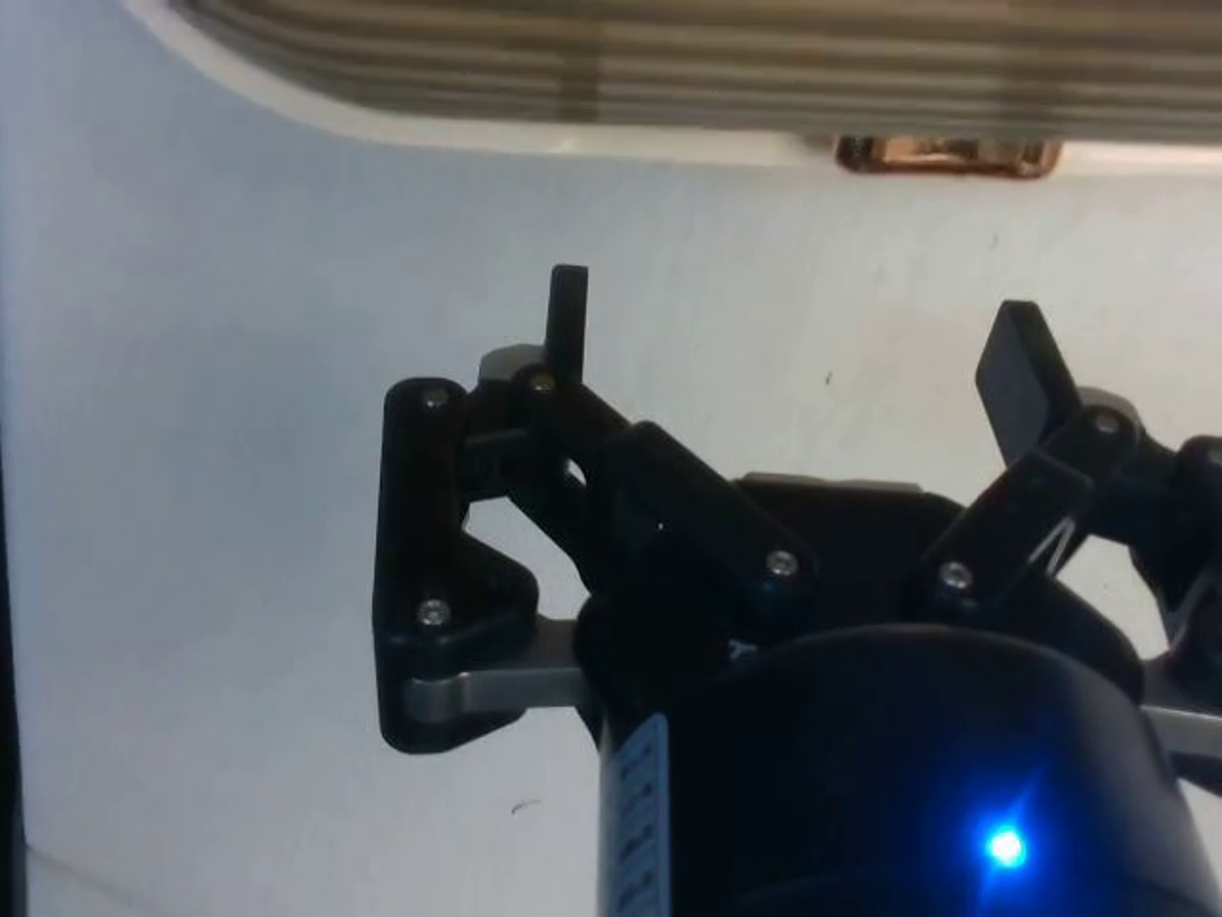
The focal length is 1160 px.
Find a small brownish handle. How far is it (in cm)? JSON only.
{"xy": [946, 153], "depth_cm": 37.2}
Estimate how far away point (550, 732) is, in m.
0.511
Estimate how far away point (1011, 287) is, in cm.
40.3
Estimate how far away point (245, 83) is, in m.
0.231
